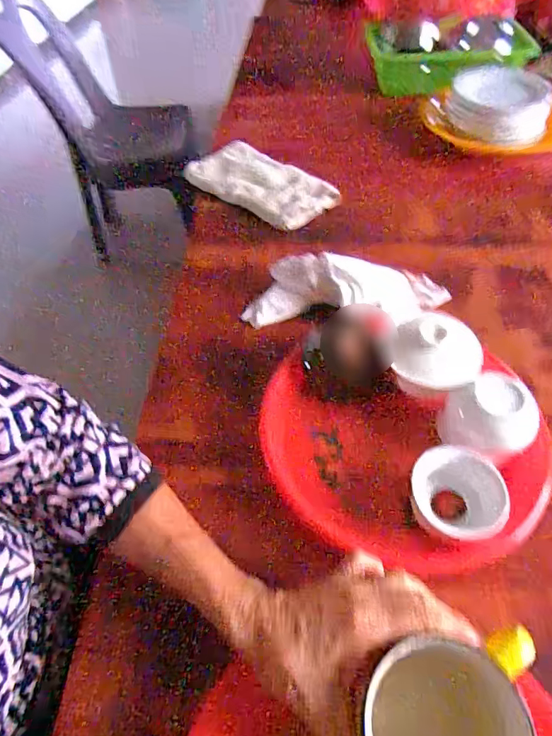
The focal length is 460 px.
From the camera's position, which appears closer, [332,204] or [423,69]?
[332,204]

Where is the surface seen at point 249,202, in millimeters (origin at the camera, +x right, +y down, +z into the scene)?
(-39, -246, 684)

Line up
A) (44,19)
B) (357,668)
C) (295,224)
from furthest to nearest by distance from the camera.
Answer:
(44,19) → (295,224) → (357,668)

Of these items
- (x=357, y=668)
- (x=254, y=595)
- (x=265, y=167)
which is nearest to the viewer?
(x=357, y=668)

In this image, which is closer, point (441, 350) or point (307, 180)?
point (441, 350)

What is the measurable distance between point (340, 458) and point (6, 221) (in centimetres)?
166.9

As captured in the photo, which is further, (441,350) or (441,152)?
(441,152)

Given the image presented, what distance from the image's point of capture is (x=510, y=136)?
0.747 m

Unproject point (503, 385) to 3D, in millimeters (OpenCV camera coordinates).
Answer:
(195, 15, 395)

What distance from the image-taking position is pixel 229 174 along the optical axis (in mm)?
735

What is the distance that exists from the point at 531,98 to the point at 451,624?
0.771 metres

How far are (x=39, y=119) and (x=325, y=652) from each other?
1982mm

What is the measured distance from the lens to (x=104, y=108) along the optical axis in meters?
1.206

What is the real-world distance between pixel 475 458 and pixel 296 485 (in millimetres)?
165

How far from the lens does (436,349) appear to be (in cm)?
41.3

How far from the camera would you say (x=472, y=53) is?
0.859m

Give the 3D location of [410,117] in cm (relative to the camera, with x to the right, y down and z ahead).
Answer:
(22.8, -42.6, 78.2)

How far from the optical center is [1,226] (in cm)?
162.4

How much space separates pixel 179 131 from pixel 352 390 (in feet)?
3.594

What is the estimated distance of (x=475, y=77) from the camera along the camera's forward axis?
0.759m

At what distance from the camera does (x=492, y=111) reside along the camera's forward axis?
28.89 inches

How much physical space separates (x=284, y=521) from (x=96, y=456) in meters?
0.195

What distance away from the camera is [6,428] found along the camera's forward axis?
0.271m
